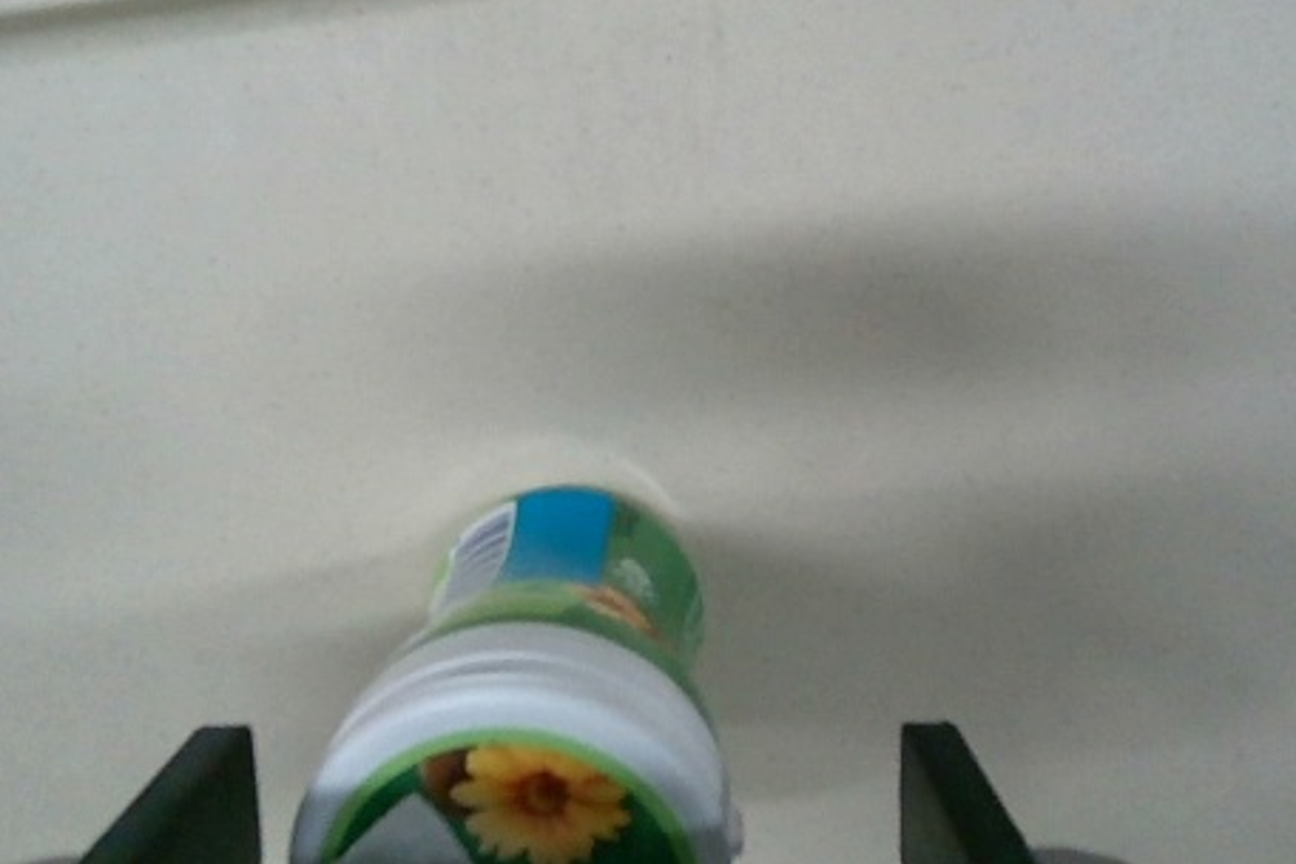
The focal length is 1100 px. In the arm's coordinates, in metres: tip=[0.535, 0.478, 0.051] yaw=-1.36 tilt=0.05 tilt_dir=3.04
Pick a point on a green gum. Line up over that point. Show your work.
Green gum: pixel (538, 811)
Going straight down, the gripper lands at: (584, 732)
Gap right in the picture: about -0.003 m
Gap up in the picture: about 0.006 m (measured parallel to the ground, though from here the point appears below the landing spot)
Picture right, in the arm's axes = (cos(yaw), sin(yaw)) = (cos(-1.36), sin(-1.36)) = (0.209, -0.978)
Picture up, in the arm's axes = (-sin(yaw), cos(yaw)) = (0.978, 0.209)
Move = gap right * picture right + gap up * picture up = -0.003 * (0.209, -0.978) + 0.006 * (0.978, 0.209) = (0.005, 0.004) m
Target = tip + move = (0.535, 0.478) + (0.005, 0.004) = (0.540, 0.482) m
Length of the move = sqrt(0.005^2 + 0.004^2) = 0.006 m
Already lined up (within 0.02 m)? 0.006 < 0.02, so yes
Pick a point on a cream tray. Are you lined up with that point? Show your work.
Cream tray: pixel (1010, 103)
Going straight down, the gripper lands at: (584, 732)
Gap right in the picture: about 0.073 m
Gap up in the picture: about 0.089 m
Picture right, in the arm's axes = (cos(yaw), sin(yaw)) = (cos(-1.36), sin(-1.36)) = (0.209, -0.978)
Picture up, in the arm's axes = (-sin(yaw), cos(yaw)) = (0.978, 0.209)
Move = gap right * picture right + gap up * picture up = 0.073 * (0.209, -0.978) + 0.089 * (0.978, 0.209) = (0.102, -0.053) m
Target = tip + move = (0.535, 0.478) + (0.102, -0.053) = (0.637, 0.425) m
Length of the move = sqrt(0.102^2 + (-0.053)^2) = 0.115 m
Lined up (within 0.02 m)? 0.115 >= 0.02, so no
